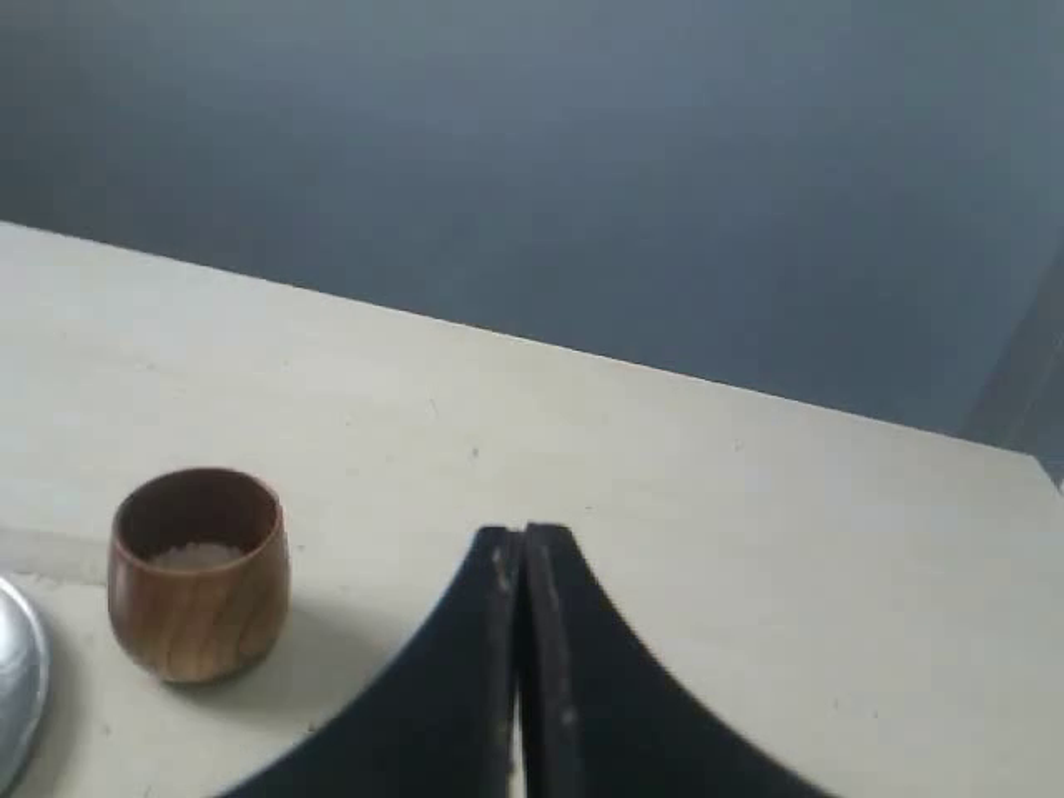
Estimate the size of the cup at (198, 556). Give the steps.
Actual size ~ 9.0 cm
Edges: (198, 469), (198, 682)
Apparent size = 682 - 469 = 213 px
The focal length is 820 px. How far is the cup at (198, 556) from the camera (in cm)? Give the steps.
Depth = focal length * actual size / apparent size = 820 * 9.0 / 213 = 34.6 cm
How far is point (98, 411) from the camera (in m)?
0.520
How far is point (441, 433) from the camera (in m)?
0.567
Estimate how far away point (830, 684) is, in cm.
43.4
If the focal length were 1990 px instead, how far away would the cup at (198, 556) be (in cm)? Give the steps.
Depth = focal length * actual size / apparent size = 1990 * 9.0 / 213 = 84.1 cm
